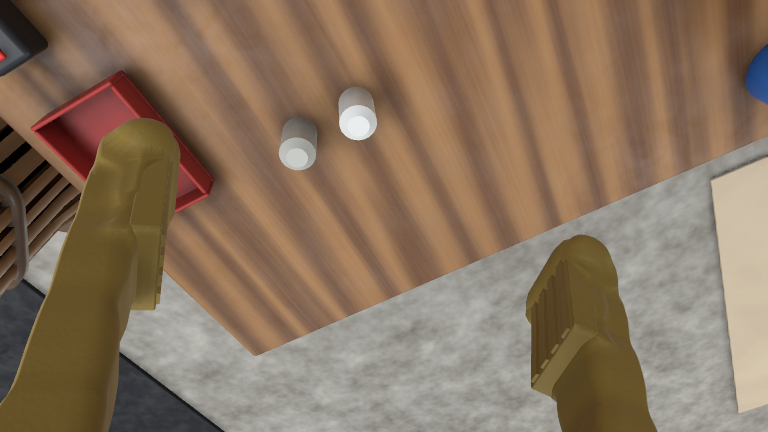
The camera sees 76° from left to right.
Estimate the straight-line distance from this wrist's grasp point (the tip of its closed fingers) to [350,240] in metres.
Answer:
0.406

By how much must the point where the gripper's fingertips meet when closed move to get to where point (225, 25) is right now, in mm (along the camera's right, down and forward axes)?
(-126, -158, 267)

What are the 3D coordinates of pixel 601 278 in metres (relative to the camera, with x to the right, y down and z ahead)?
(0.055, 0.016, 0.125)

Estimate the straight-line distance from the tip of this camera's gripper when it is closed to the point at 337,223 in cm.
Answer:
39.2

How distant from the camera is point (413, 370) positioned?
1856 millimetres

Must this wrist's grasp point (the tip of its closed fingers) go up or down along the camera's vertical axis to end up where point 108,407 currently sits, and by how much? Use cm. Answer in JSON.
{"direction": "down", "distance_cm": 2.6}

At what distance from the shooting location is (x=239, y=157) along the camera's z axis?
471 millimetres

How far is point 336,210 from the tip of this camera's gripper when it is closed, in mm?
383

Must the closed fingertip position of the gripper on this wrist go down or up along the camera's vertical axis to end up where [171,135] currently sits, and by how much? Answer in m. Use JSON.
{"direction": "up", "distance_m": 0.021}

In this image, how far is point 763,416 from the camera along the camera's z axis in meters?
2.274

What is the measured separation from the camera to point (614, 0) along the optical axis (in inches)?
16.52

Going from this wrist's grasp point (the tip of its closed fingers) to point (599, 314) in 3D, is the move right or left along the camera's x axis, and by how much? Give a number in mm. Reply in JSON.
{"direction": "right", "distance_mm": 53}

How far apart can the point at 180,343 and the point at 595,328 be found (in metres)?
1.769

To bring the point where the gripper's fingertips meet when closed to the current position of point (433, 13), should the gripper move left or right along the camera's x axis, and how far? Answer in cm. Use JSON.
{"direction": "right", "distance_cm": 4.5}

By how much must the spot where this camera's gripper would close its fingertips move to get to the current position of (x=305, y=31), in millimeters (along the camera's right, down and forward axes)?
(-62, -156, 276)

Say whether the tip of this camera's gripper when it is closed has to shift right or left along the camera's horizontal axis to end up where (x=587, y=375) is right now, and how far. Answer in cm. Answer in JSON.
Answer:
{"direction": "right", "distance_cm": 4.5}

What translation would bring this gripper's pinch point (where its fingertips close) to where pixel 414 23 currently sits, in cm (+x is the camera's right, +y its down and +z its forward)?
(3.0, -16.5, 28.0)

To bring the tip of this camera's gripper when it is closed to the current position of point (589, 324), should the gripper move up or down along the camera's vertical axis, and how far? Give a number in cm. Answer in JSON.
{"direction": "down", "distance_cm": 2.2}

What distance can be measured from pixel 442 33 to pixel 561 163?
7.42 inches

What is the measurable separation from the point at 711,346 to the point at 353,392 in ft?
4.655
